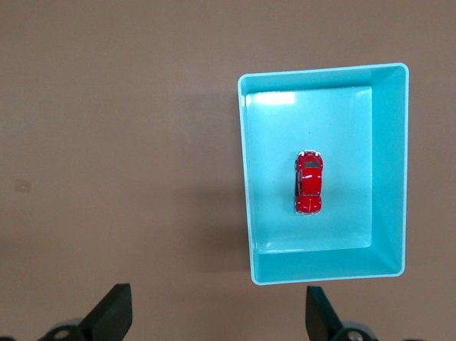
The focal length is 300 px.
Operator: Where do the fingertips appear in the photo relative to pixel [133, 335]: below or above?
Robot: Above
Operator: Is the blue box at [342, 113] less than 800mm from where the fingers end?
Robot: Yes
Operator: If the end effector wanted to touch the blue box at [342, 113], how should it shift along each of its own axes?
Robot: 193mm to the right, 144mm up, 376mm forward
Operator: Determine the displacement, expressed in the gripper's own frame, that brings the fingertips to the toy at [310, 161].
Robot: 132mm to the right, 60mm up, 350mm forward
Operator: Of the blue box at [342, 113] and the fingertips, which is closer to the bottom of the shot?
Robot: The fingertips
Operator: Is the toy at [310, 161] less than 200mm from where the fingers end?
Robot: No
